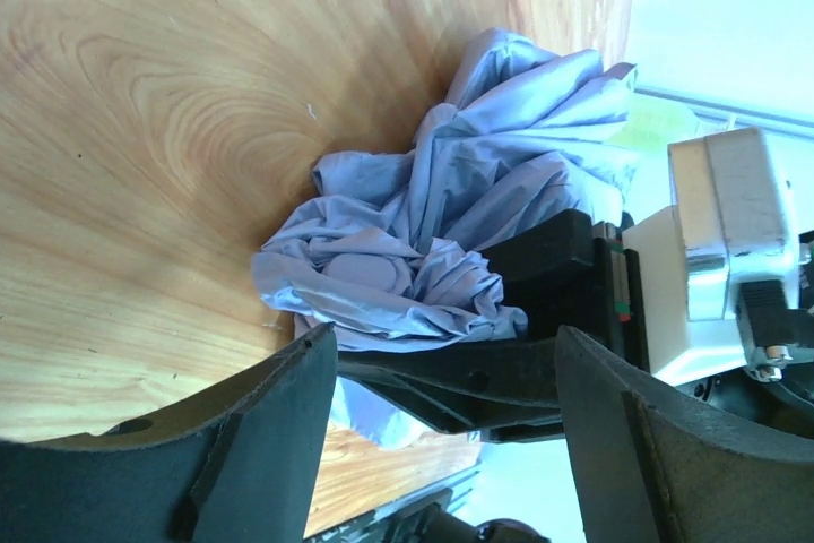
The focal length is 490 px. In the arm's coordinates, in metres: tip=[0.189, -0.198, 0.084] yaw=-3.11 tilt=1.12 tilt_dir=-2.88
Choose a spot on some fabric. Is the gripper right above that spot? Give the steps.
Fabric: at (369, 265)
Where the gripper would land: (246, 258)
Error right in the picture: about 0.010 m
Error up in the picture: about 0.007 m
Picture right, in the arm's axes = (cos(yaw), sin(yaw)) = (cos(-3.11), sin(-3.11)) = (-1.000, -0.032)
Picture up, in the arm's axes = (-sin(yaw), cos(yaw)) = (0.032, -1.000)
Move = error right * picture right + error up * picture up = 0.010 * (-1.000, -0.032) + 0.007 * (0.032, -1.000) = (-0.010, -0.007) m
Goal = tip + move = (0.189, -0.198) + (-0.010, -0.007) = (0.179, -0.205) m
Length of the move = sqrt((-0.010)^2 + (-0.007)^2) = 0.012 m
Lined up (within 0.02 m)? 0.012 < 0.02, so yes
